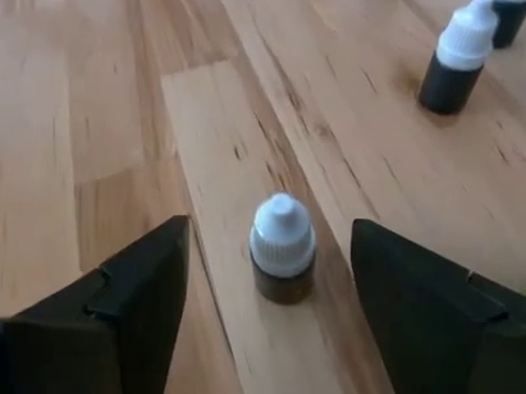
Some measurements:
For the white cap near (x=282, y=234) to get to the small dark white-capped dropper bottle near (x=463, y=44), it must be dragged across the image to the right.
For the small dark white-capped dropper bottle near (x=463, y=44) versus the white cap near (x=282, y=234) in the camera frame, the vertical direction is up.
